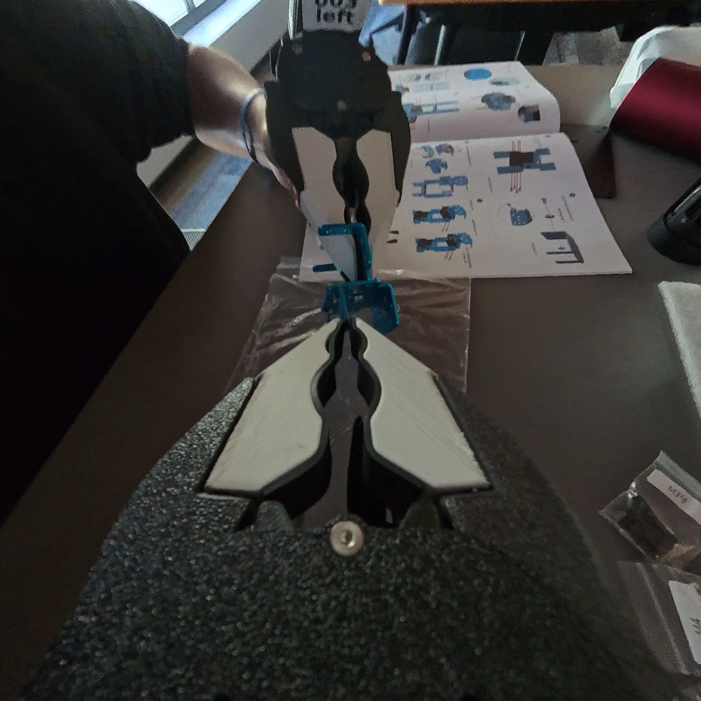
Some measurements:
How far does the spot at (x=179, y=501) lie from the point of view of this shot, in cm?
6
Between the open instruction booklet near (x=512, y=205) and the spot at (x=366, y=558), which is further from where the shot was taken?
open instruction booklet near (x=512, y=205)
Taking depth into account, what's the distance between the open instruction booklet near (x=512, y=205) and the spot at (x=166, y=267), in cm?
36
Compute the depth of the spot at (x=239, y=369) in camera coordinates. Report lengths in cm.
23
